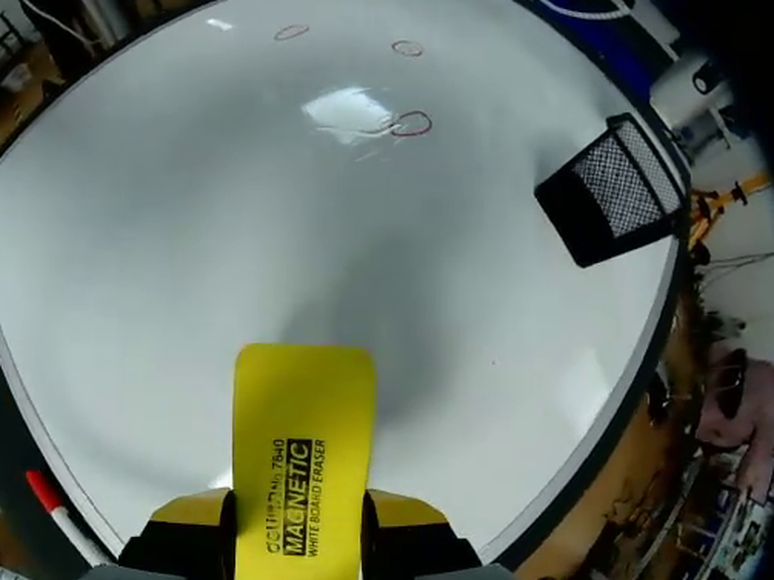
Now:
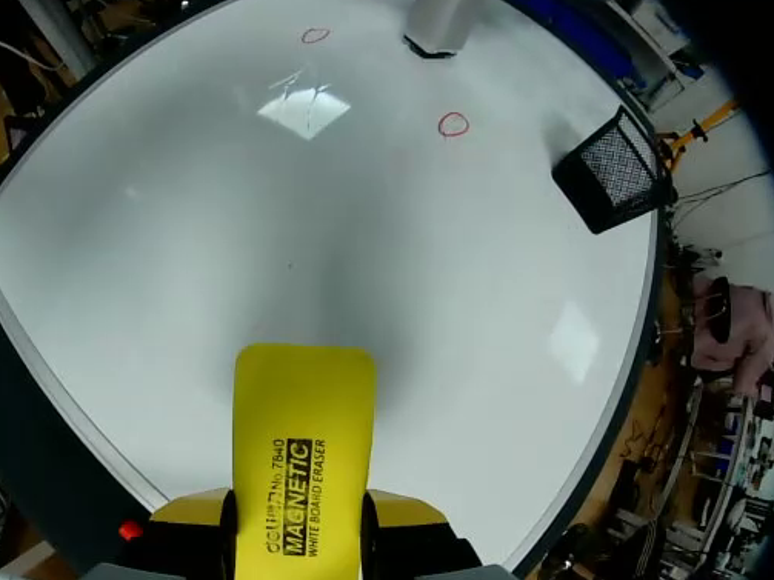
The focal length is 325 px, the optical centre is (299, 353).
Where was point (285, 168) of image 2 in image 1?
[207, 165]
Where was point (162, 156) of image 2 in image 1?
[114, 148]
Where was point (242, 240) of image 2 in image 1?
[150, 233]
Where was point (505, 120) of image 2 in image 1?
[486, 125]
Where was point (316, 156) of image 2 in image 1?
[240, 153]
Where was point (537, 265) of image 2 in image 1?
[484, 291]
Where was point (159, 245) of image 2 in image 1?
[89, 231]
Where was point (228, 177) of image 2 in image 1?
[156, 172]
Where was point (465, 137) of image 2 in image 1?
[425, 139]
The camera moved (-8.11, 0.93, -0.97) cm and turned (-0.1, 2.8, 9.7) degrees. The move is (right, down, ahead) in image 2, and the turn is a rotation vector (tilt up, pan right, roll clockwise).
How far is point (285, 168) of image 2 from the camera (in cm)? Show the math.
In image 1: (207, 165)
Lens distortion: too large to triangulate
Depth: about 18.9 cm
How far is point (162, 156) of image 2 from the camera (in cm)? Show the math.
In image 1: (114, 148)
Lens distortion: too large to triangulate
Depth: about 19.0 cm
